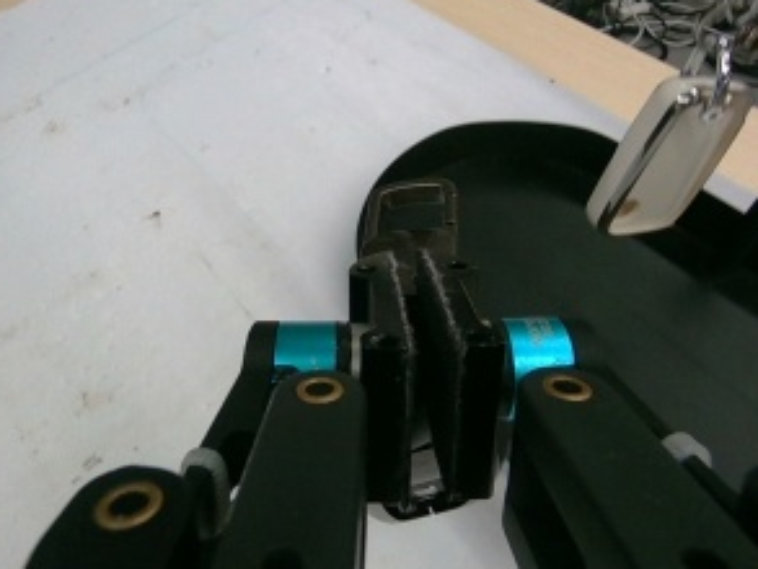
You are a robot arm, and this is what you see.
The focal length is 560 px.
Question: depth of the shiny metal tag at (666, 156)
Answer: 0.20 m

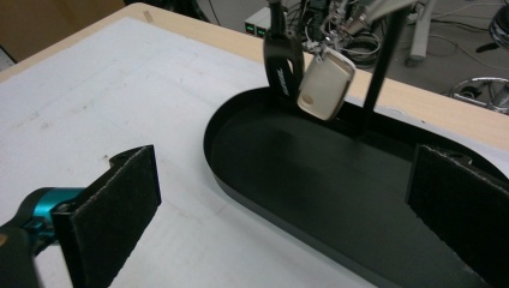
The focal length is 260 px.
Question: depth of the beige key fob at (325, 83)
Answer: 0.22 m

